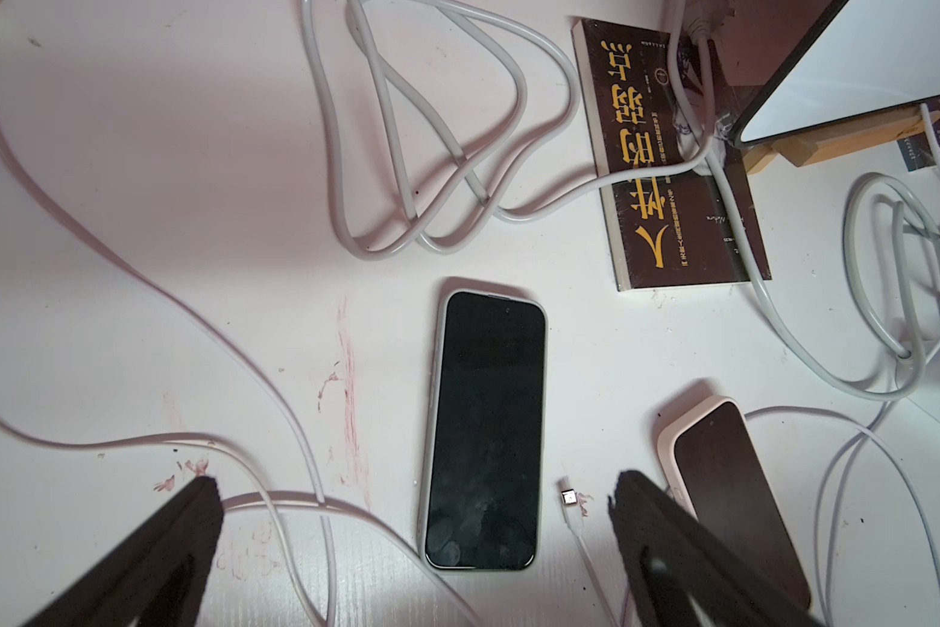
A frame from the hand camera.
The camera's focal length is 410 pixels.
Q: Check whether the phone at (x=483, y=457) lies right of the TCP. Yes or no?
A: Yes
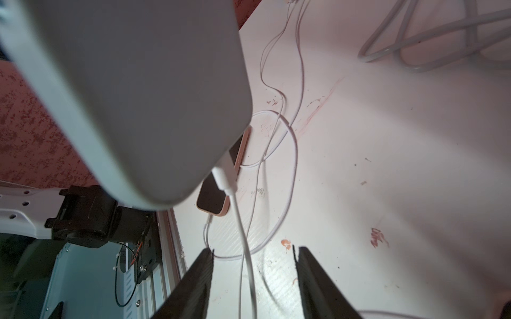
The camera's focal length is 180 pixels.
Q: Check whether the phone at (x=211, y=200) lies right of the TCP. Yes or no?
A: No
